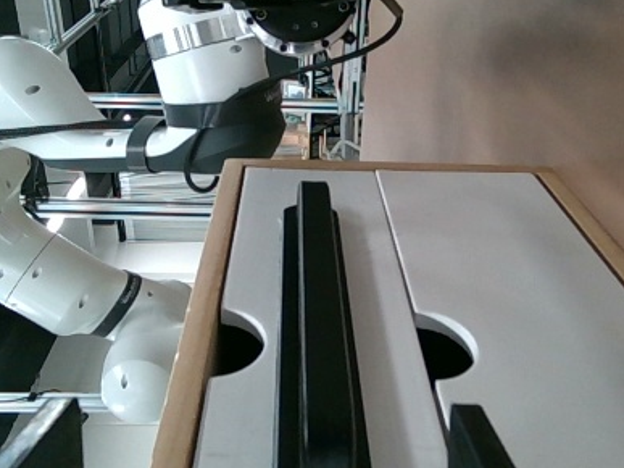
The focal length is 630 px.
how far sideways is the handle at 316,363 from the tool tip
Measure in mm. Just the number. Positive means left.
-13
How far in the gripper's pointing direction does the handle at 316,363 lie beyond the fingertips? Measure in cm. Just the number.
3.1
